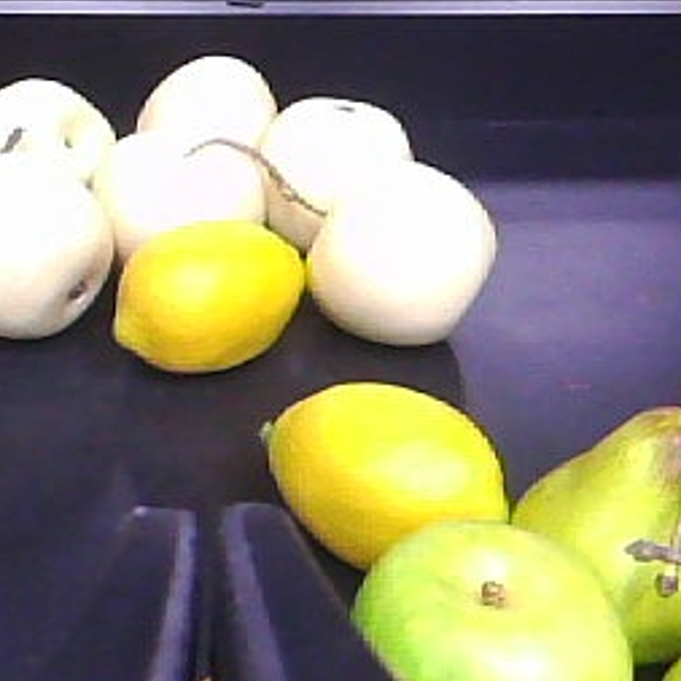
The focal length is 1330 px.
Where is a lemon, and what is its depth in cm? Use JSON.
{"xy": [208, 292], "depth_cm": 55.9}
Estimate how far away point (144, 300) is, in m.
0.561
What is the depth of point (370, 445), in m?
0.458
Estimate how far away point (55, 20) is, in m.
0.787
